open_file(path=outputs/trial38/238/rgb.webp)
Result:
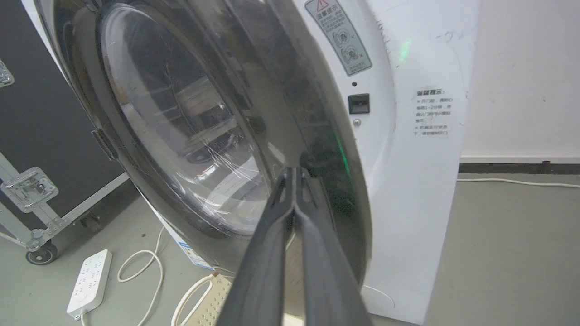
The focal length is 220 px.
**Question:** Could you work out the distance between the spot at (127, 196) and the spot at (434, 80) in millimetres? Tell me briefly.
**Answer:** Straight line: 1481 mm.

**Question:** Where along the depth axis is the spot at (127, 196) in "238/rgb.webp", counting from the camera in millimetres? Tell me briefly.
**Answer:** Somewhere near 1221 mm.

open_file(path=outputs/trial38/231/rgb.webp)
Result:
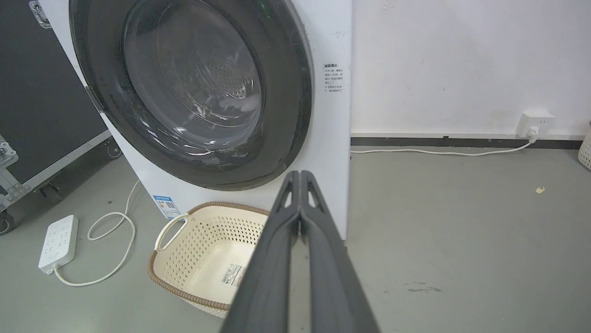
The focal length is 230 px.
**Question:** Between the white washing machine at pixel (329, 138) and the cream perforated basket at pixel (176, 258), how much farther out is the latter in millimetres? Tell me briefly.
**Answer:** 129 mm farther.

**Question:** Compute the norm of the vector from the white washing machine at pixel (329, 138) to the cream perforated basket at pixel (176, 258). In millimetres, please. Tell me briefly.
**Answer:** roughly 491 mm

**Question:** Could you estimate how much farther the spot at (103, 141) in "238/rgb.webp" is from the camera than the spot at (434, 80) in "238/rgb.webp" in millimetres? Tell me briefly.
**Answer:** The gap is 189 mm.

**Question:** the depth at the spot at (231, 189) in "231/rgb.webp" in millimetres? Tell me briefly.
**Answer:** That's 538 mm.

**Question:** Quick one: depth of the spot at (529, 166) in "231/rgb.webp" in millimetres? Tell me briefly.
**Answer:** The depth is 797 mm.

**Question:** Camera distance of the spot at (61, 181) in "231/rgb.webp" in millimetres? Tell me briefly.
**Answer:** I'd estimate 1081 mm.

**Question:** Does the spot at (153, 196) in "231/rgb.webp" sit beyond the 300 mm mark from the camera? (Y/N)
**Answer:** Y.

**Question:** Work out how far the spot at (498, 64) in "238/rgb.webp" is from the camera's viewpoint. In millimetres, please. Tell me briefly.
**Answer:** Its depth is about 569 mm.

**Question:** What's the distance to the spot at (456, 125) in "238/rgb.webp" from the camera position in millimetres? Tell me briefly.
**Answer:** 202 mm, roughly.

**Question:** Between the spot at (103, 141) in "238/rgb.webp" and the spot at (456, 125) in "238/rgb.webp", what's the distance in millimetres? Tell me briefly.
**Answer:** roughly 511 mm

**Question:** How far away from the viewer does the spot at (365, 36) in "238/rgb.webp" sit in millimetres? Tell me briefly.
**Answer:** It's 205 mm away.

